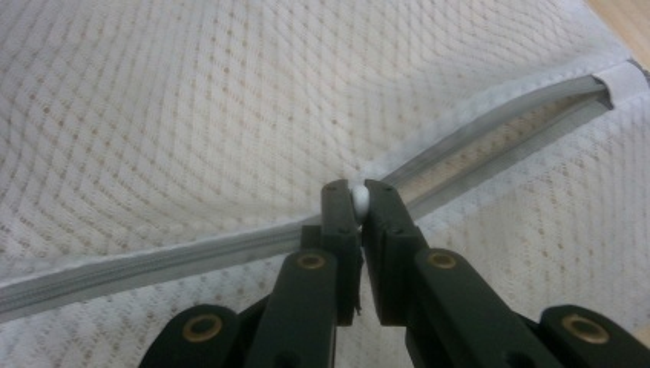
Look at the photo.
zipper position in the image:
column 152, row 266
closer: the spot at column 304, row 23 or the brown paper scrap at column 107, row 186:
No brown paper scrap in view.
